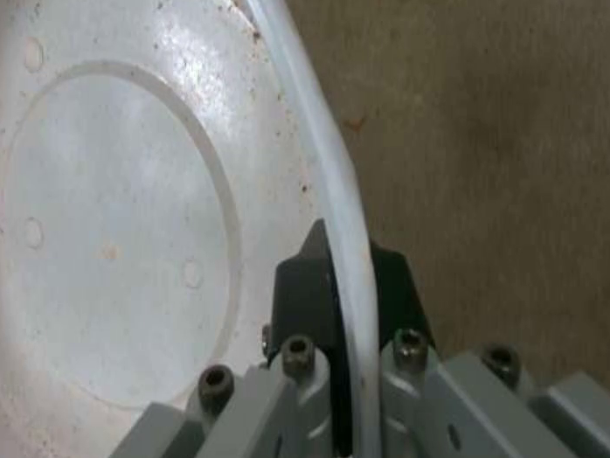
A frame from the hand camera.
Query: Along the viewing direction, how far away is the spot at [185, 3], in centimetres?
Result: 16.1 centimetres.
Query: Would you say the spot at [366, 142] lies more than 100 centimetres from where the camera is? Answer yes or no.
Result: No.
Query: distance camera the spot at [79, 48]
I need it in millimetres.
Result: 175 millimetres.
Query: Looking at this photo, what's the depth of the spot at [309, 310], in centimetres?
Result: 10.6 centimetres.
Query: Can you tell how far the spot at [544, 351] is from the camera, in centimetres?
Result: 70.7 centimetres.
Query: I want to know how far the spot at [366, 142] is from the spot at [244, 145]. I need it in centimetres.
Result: 57.5 centimetres.
